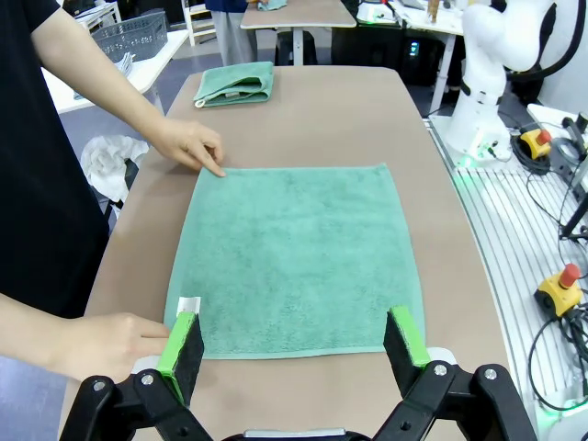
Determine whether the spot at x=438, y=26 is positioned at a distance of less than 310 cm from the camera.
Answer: yes
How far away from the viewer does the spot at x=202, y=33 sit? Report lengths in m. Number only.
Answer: 3.347
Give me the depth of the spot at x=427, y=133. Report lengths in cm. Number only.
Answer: 66.2
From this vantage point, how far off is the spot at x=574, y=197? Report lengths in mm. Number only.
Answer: 724
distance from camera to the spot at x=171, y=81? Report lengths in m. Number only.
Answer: 2.791
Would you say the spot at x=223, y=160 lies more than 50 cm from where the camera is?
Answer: yes
